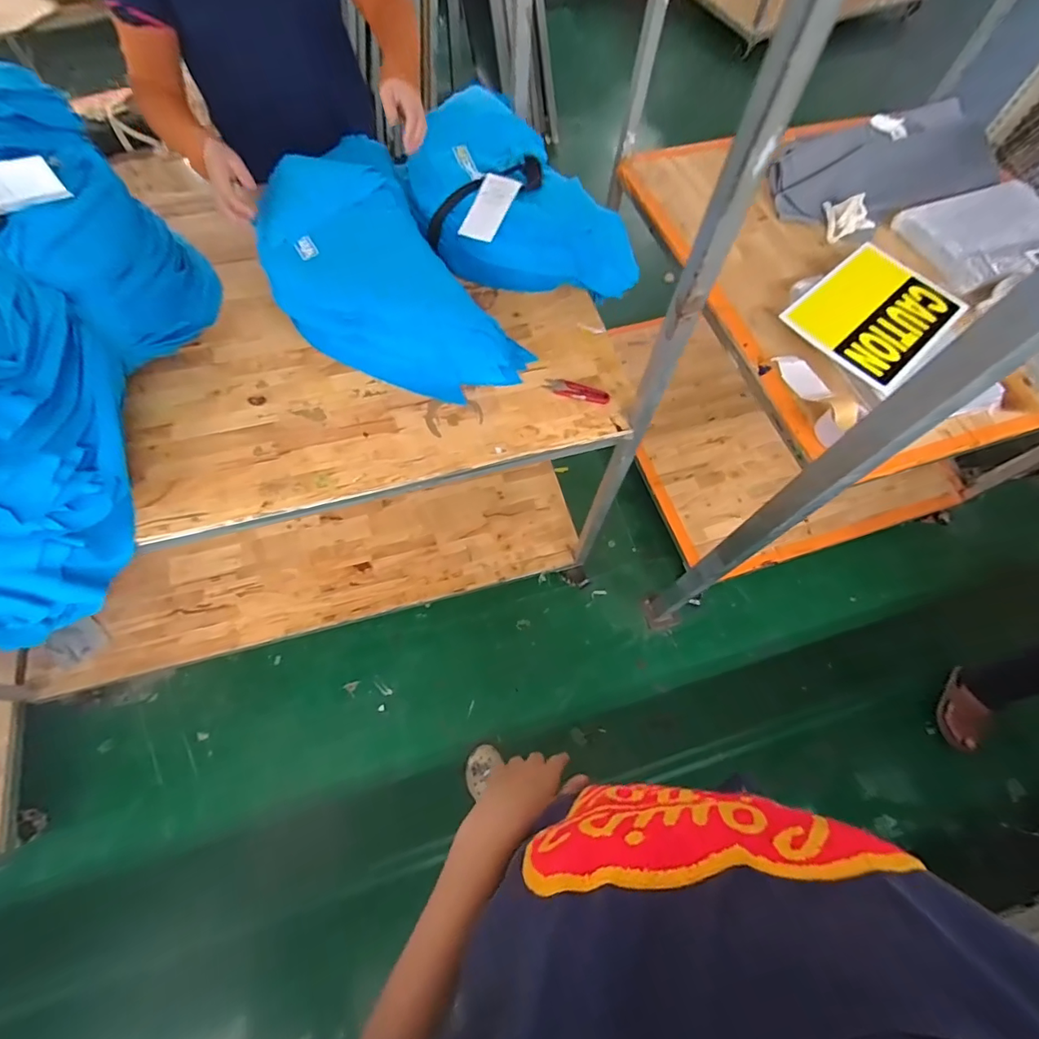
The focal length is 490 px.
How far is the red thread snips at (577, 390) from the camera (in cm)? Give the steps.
Opposite edges: (545, 383), (610, 400)
True size ≈ 11.9 cm
Apparent size = √((610 − 545)² + (400 − 383)²) = 67 px
Depth = focal length × true size ÷ apparent size = 490 × 11.9 ÷ 67 = 87.0 cm
